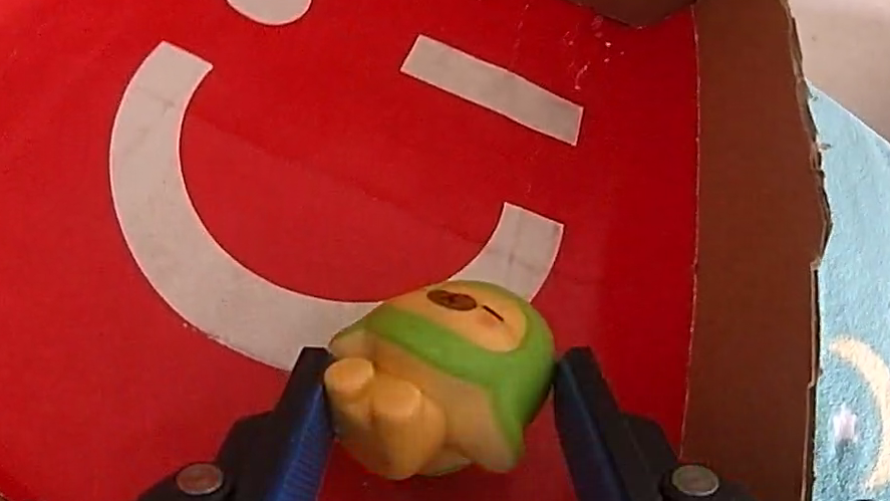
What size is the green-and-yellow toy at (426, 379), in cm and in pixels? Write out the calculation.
Actual size ≈ 4.1 cm
Edges: (326, 388), (552, 370)
Apparent size = √((552 − 326)² + (388 − 370)²) = 227 px
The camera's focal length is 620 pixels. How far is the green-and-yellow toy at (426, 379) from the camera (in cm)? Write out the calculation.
Distance from the camera = focal length × actual size / apparent size = 620 × 4.1 / 227 = 11.2 cm
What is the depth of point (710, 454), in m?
0.110
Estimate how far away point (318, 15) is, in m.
0.204
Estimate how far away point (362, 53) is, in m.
0.201
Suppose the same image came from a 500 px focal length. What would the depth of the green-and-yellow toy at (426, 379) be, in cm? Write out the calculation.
Distance from the camera = focal length × actual size / apparent size = 500 × 4.1 / 227 = 9.0 cm
